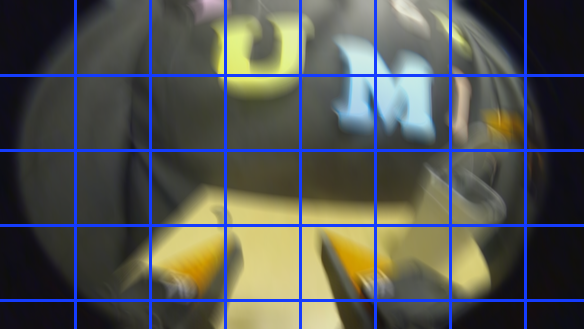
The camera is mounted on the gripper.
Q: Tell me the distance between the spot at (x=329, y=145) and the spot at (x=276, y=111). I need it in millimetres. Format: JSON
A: {"value_mm": 205}
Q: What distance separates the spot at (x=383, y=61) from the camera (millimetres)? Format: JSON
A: {"value_mm": 423}
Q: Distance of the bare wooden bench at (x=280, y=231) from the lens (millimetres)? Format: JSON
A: {"value_mm": 536}
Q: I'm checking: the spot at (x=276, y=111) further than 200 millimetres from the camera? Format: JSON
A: {"value": true}
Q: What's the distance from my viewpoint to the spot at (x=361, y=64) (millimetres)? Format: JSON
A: {"value_mm": 440}
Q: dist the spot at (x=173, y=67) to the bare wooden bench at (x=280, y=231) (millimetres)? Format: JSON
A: {"value_mm": 831}
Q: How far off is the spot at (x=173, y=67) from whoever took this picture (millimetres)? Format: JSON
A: {"value_mm": 499}
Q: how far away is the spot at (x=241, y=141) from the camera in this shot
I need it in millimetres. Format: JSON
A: {"value_mm": 586}
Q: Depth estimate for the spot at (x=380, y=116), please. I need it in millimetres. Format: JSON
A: {"value_mm": 491}
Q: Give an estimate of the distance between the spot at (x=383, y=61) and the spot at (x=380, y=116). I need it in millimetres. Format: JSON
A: {"value_mm": 219}
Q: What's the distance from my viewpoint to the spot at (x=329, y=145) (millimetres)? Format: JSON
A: {"value_mm": 545}
